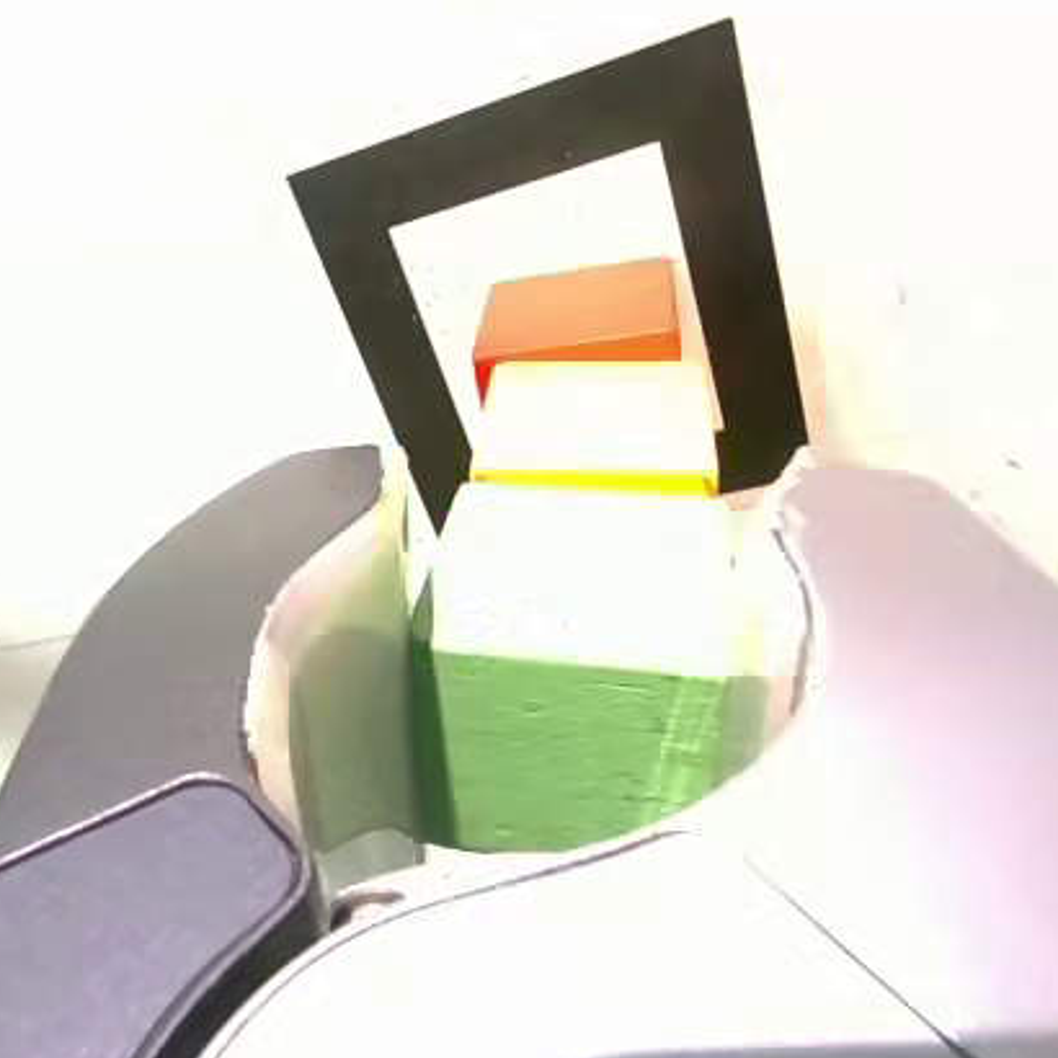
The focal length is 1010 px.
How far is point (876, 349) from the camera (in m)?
0.226
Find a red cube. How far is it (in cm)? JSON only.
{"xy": [581, 313], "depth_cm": 20.7}
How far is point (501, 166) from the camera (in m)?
0.216
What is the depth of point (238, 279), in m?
0.242
